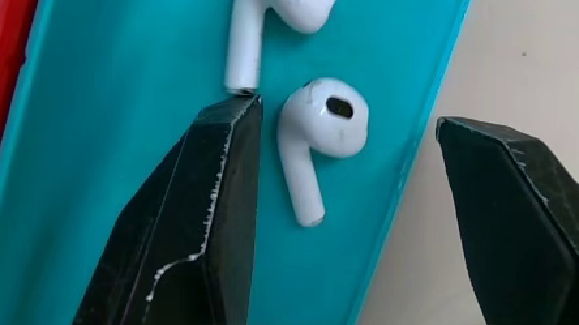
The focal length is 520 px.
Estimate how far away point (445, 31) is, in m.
0.11
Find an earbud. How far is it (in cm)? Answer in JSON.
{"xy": [325, 118], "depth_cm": 9.7}
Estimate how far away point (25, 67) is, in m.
0.07
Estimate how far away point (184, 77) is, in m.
0.10
